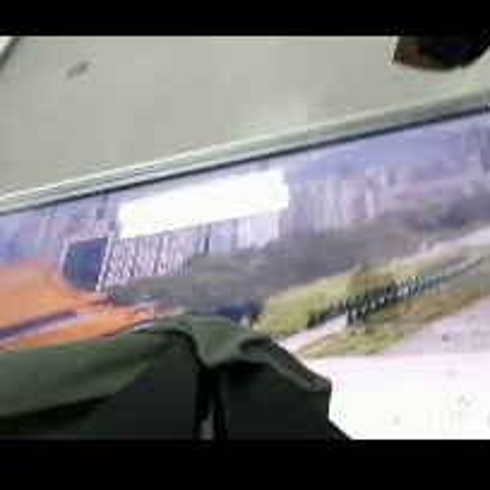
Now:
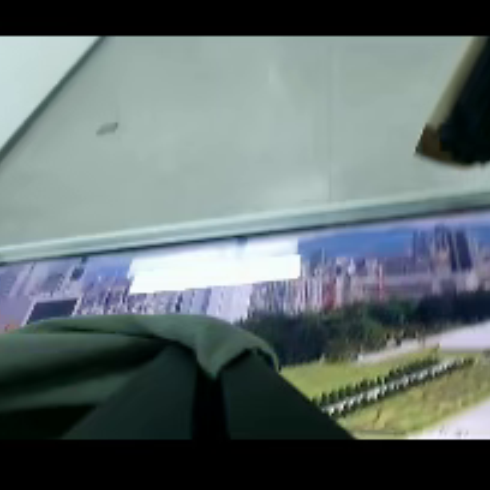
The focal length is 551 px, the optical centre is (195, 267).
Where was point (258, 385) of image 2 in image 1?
on the gripper
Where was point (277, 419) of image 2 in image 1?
on the gripper
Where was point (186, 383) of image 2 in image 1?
on the gripper
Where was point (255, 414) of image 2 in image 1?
on the gripper
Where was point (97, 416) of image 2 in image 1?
on the gripper
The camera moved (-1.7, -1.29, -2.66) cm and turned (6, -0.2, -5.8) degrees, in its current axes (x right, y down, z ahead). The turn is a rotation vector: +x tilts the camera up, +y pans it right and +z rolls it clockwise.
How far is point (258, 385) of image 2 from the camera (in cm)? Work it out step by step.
Same point in image 1: it moves with the camera, so can't triangulate
Estimated depth: about 12.1 cm
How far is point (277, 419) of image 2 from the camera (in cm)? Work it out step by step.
Same point in image 1: it moves with the camera, so can't triangulate
Estimated depth: about 10.6 cm
